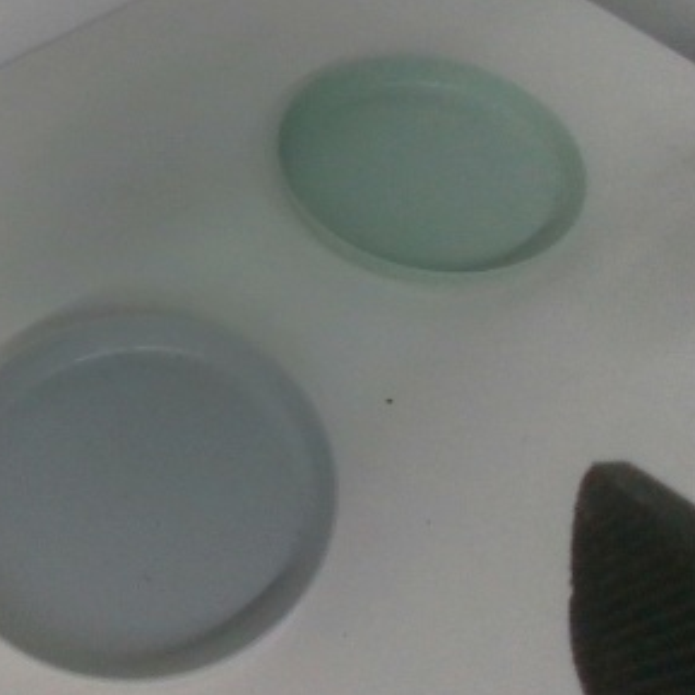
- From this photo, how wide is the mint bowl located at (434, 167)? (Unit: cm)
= 19.2
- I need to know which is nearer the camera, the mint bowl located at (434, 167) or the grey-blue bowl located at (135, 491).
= grey-blue bowl
